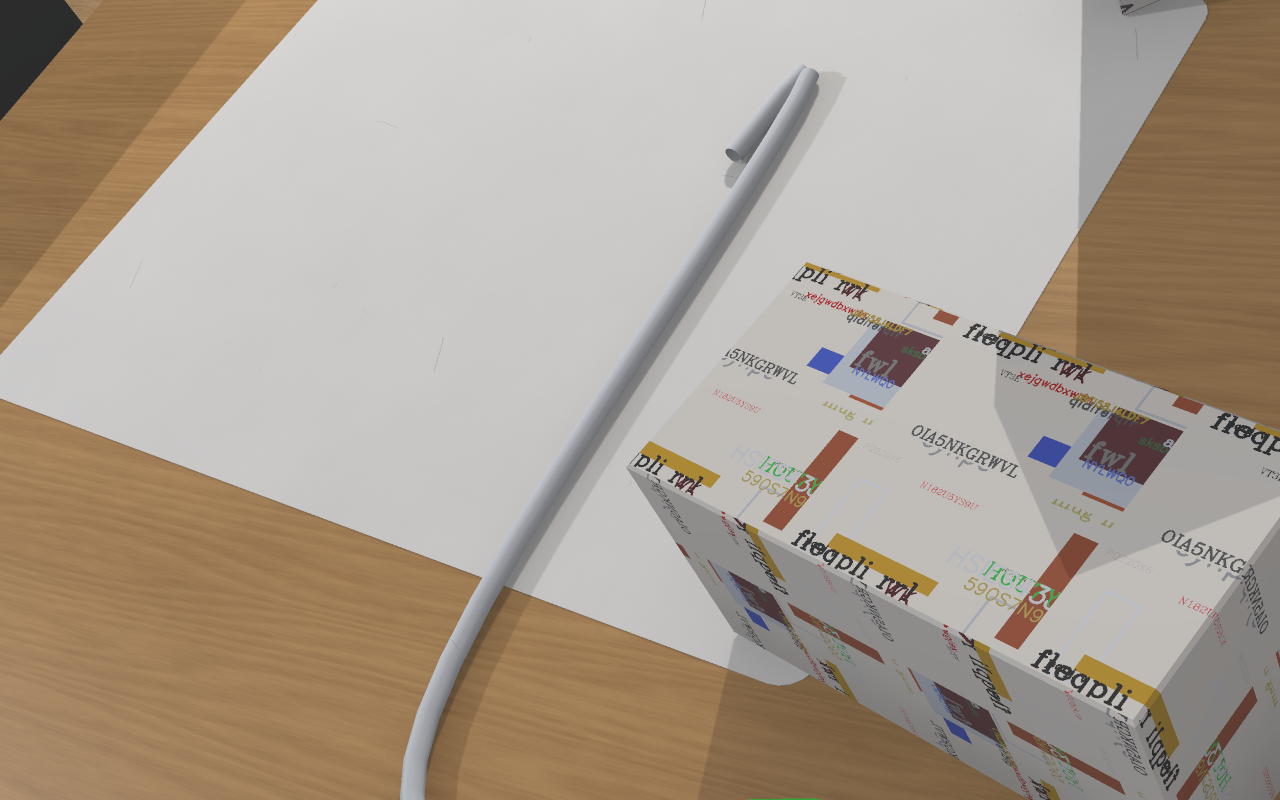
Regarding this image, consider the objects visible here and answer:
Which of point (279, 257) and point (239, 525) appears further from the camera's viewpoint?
point (279, 257)

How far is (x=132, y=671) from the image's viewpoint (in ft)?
1.708

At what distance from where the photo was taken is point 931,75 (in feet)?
1.801

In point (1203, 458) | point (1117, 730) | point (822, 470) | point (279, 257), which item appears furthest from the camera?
point (279, 257)

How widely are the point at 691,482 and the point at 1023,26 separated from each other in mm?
233

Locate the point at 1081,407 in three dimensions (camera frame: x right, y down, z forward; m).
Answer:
(0.087, 0.001, 0.355)

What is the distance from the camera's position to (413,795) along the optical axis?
442 millimetres

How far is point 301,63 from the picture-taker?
2.322ft

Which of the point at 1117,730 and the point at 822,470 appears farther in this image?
the point at 822,470

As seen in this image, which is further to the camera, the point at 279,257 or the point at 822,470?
the point at 279,257

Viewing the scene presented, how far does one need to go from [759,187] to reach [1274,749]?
252 millimetres

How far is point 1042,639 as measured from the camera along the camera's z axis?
32.5cm

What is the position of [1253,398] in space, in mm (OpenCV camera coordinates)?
(145, 0, 426)

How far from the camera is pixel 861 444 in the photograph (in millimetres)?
372

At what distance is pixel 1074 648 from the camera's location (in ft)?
1.054

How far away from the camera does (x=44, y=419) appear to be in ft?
2.038

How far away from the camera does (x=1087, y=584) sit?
32.9cm

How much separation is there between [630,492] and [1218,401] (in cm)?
15.4

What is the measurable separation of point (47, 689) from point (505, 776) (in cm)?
16.7

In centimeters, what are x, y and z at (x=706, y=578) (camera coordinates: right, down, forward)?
(1.6, 4.2, 42.1)

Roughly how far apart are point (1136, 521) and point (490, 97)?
0.362 m

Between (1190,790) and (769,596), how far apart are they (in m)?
0.102

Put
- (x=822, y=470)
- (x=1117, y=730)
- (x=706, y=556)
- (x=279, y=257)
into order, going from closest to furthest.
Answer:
(x=1117, y=730)
(x=822, y=470)
(x=706, y=556)
(x=279, y=257)
